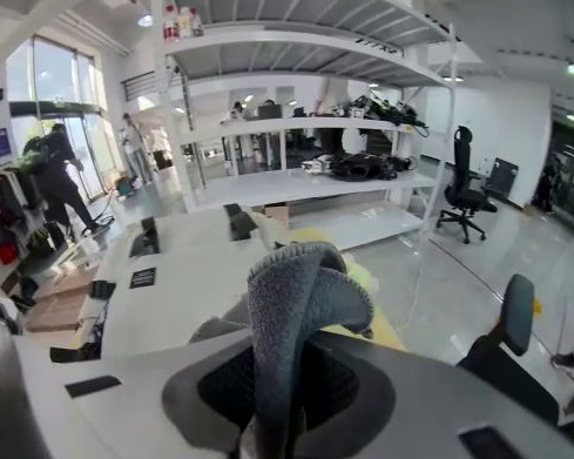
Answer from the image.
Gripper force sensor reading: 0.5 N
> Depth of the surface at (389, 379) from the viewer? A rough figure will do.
45 mm
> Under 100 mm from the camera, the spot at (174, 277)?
no
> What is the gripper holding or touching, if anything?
The gripper is holding a grey cloth.
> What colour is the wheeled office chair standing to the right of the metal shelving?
Black
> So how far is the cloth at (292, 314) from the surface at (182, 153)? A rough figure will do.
911 mm
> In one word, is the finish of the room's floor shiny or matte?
Shiny
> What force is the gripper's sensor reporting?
The gripper's force sensor is reporting 0.5 N.
